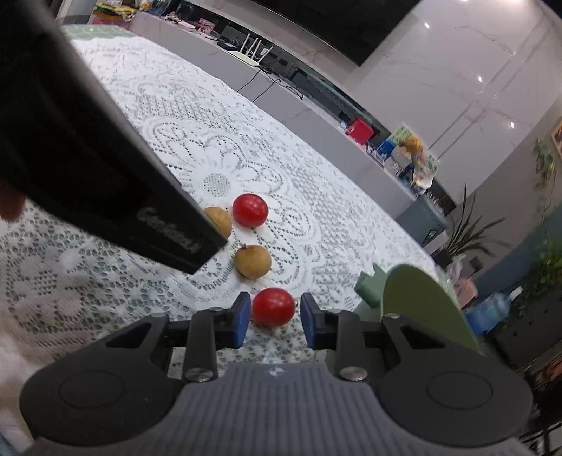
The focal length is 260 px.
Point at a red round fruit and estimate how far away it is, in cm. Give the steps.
Position in the image: (250, 211)
Edge pixels: (233, 210), (268, 210)
Size in the image = 268 − 233 = 35 px
Real size ≈ 3.1 cm
Distance from the camera = focal length × real size / size in the image = 260 × 3.1 / 35 = 23.0 cm
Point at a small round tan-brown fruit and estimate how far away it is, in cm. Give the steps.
Position in the image: (252, 260)
Edge pixels: (234, 261), (271, 261)
Size in the image = 271 − 234 = 37 px
Real size ≈ 2.8 cm
Distance from the camera = focal length × real size / size in the image = 260 × 2.8 / 37 = 19.7 cm
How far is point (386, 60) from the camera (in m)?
1.279
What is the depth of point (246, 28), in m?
1.386
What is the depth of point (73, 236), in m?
0.133
